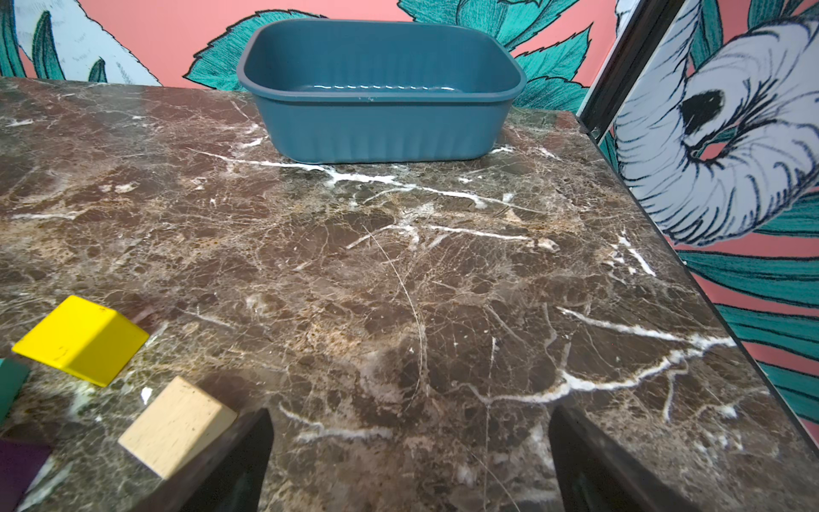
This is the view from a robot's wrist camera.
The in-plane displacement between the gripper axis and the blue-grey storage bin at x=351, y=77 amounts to 0.07 metres to the left and 0.12 metres up.
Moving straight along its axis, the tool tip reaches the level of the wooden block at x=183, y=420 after 0.02 metres.
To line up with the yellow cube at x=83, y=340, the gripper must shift left.
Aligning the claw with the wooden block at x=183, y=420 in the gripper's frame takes 0.10 metres to the left and 0.03 metres down.
